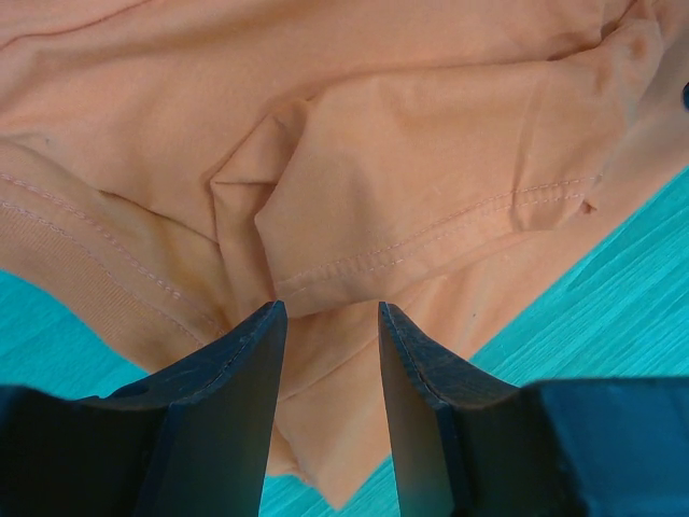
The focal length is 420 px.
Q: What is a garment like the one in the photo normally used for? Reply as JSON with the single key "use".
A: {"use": "wearing on the body as clothing"}
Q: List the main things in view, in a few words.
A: Orange garment, turquoise surface, dark gripper fingers
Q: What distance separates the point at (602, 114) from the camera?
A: 16 centimetres from the camera.
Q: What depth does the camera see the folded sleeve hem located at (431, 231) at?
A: The depth is 16 centimetres.
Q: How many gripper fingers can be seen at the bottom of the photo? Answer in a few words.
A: Two fingers
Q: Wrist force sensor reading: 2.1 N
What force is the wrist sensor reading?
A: The wrist sensor is reading 2.1 N.
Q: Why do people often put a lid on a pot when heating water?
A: A lid keeps the heat in, so the water boils sooner.
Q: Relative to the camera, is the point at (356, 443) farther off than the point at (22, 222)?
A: Yes
